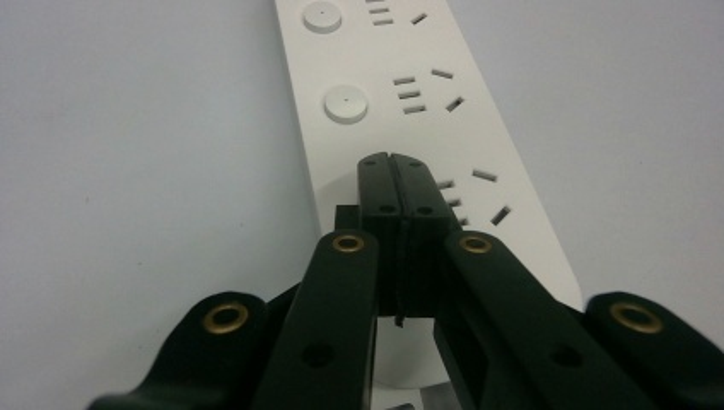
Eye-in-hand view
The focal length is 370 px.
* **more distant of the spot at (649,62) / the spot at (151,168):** spot at (649,62)
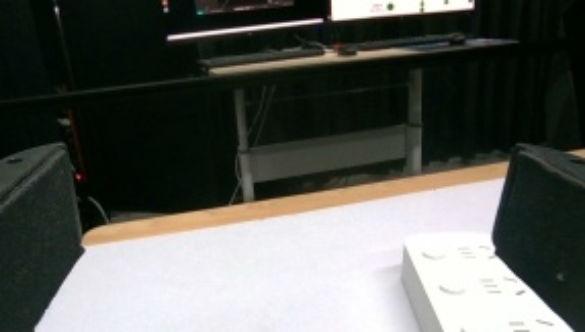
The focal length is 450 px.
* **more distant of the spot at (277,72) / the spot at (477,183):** spot at (277,72)
